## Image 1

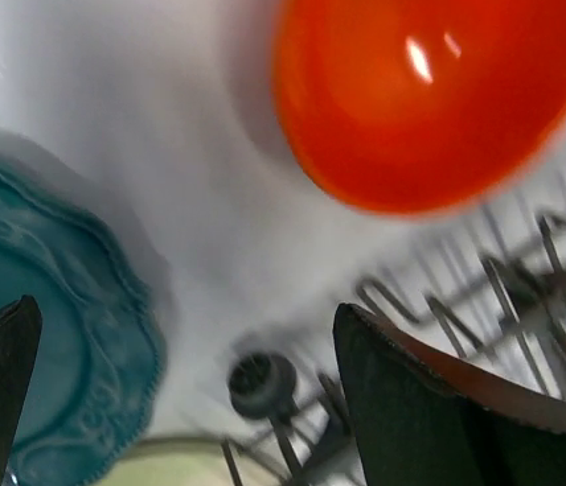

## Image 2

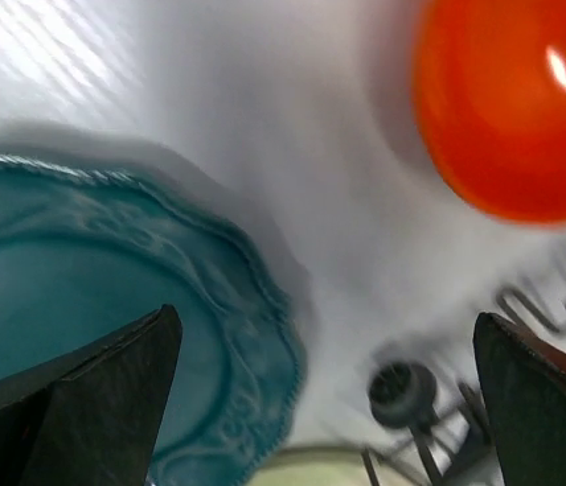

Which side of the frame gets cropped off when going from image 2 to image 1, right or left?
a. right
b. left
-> b.
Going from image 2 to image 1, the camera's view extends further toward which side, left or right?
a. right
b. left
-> a.
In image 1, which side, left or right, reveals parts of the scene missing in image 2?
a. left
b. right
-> b.
